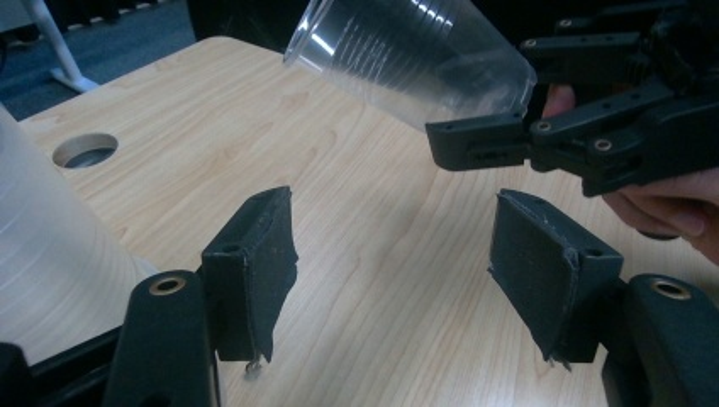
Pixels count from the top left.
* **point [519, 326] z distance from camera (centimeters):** 23
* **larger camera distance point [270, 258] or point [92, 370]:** point [270, 258]
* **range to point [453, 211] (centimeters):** 30
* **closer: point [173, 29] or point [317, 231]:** point [317, 231]
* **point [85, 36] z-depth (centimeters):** 178
